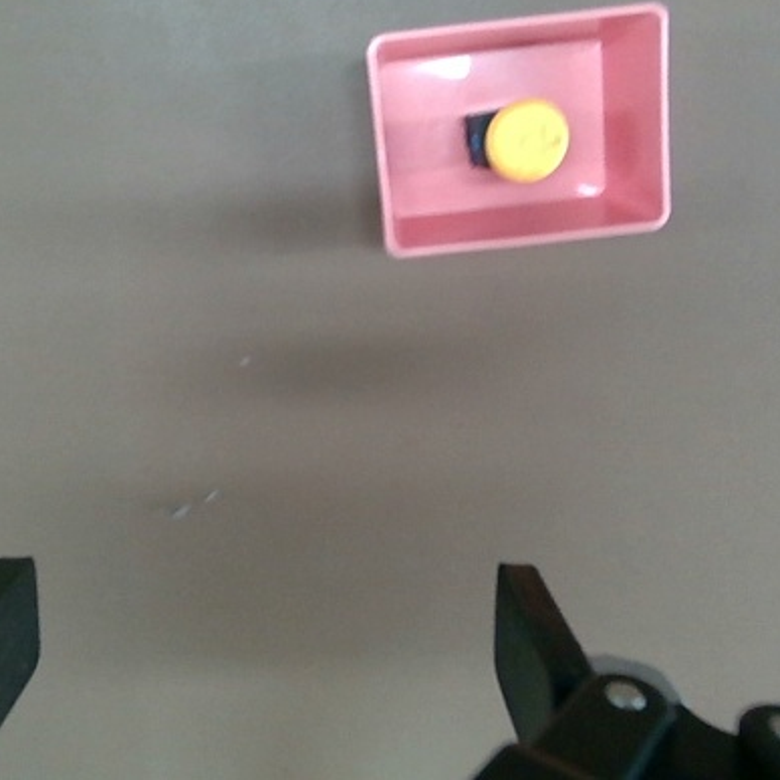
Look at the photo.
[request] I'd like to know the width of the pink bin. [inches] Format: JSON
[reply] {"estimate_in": 6.1}
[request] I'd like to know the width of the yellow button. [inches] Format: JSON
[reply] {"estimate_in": 1.5}
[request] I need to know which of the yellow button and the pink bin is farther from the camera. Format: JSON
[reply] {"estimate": "pink bin"}
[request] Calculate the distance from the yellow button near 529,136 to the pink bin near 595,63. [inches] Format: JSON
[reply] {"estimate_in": 4.1}
